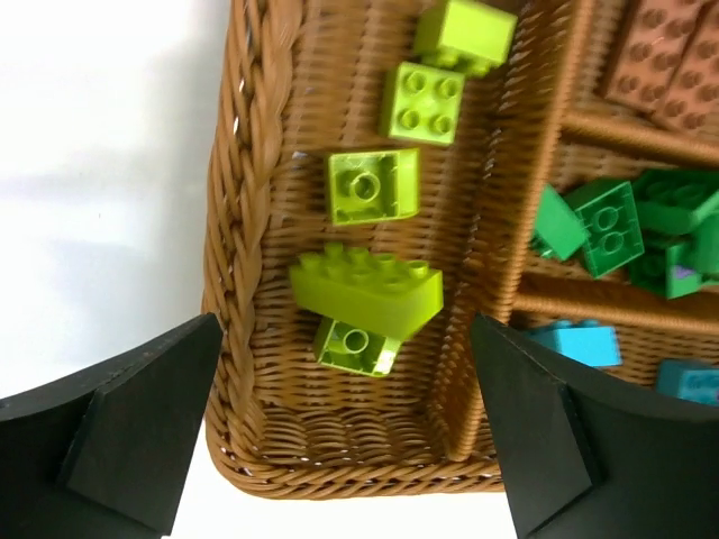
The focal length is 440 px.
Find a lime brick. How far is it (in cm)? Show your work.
Position in the image: (422, 96)
Endpoints: (383, 97), (458, 109)
Span in pixels = sqrt((458 - 383)^2 + (109 - 97)^2) = 76 px
True span ≈ 3.5 cm
Distance = focal length * true span / span in pixels = 440 * 3.5 / 76 = 20.3 cm
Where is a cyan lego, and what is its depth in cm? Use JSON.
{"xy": [588, 343], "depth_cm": 21.4}
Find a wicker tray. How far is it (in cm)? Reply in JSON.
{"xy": [300, 429], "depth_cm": 23.3}
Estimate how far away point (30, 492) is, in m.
0.065
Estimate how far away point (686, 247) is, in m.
0.242
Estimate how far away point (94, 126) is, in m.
0.195
